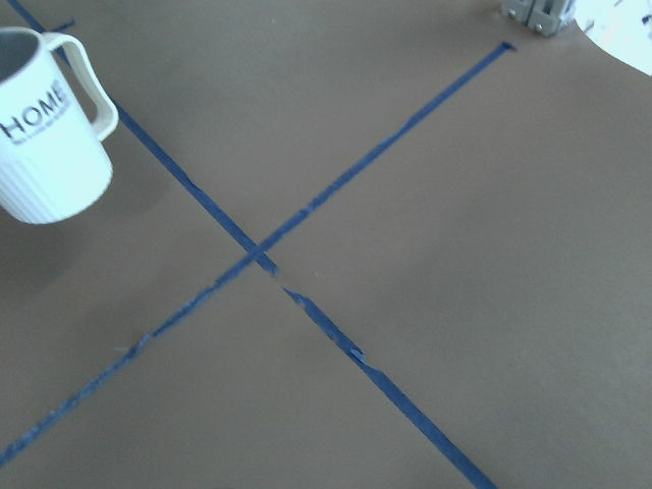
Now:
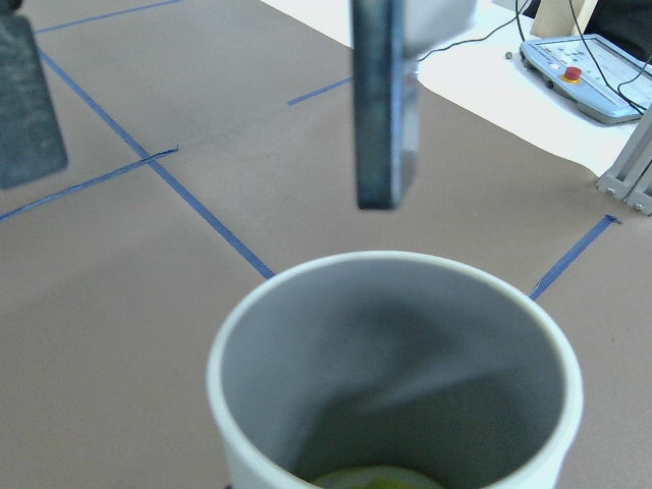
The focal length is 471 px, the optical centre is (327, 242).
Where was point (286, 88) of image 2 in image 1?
out of view
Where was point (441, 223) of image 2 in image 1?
[322, 68]
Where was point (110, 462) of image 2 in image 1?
[0, 295]
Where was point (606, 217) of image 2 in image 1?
[502, 44]
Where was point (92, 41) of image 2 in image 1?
out of view
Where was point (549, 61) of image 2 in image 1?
out of view
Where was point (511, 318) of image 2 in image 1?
moved
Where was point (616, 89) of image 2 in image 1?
out of view
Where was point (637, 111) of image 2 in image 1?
out of view
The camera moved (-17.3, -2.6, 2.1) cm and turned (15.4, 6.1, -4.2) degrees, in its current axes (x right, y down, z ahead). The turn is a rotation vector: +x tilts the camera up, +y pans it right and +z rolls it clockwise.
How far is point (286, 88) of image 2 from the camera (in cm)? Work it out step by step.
Match in image 1: out of view, so can't triangulate
Depth ≈ 67.7 cm
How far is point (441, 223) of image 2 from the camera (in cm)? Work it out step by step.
Match in image 1: (322, 68)
Lens distortion: small
Corrected for the turn = (322, 68) rotated by (-15.4, -6.1, 4.2) degrees = (281, 200)
Shift in x = 281 - 441 = -160 px
Pixels from centre = 281 - 327 = -46 px
Depth = (focal length · move right - pixels from centre · move ahead) / shift = (471 · (-17.3) - (-46) · 2.1) / (-160) = (-8148.3 - (-96.6)) / (-160) = -8051.7 / (-160) = 50.3 cm
